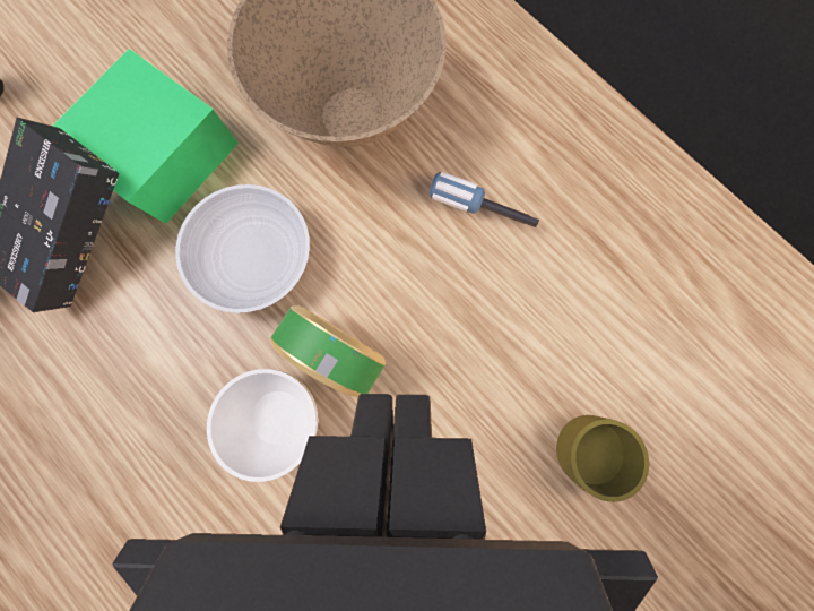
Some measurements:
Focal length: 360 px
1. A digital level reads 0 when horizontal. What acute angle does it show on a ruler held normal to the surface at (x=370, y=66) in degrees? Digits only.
33
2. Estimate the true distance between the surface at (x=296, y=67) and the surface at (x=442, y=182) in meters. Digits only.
0.167
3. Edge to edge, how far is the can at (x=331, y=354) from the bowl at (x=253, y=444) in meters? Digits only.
0.015
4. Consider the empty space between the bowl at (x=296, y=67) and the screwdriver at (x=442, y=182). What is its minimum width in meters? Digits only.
0.052
